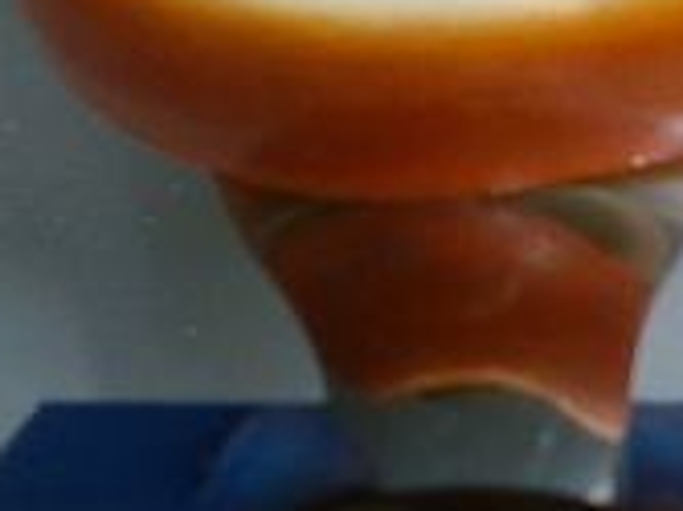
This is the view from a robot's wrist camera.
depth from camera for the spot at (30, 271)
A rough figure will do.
15 cm.

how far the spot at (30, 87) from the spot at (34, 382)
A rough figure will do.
4 cm.

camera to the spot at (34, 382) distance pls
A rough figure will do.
14 cm.

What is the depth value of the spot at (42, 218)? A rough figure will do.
15 cm.

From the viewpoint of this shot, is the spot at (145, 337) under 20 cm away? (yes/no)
Yes.

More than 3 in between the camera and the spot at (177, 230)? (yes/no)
Yes.

